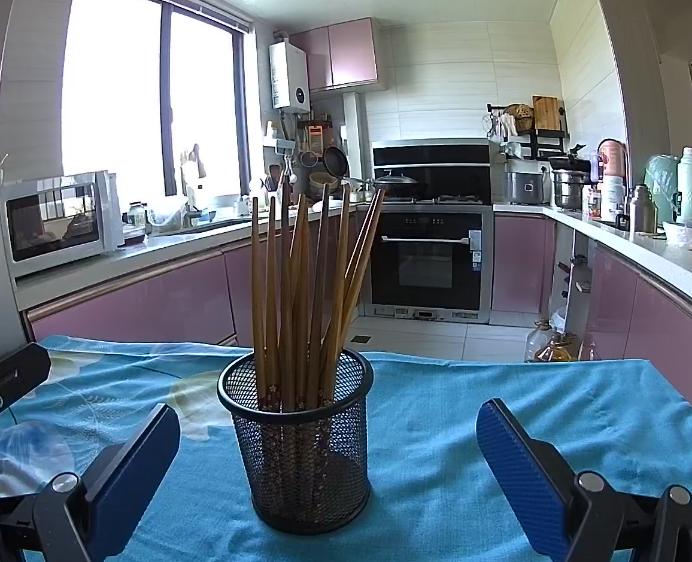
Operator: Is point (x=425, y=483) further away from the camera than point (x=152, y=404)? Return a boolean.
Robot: false
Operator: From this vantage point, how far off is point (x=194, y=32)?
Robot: 182 centimeters
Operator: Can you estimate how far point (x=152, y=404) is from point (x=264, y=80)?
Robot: 260 centimeters
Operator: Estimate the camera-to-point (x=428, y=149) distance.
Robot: 264 centimeters
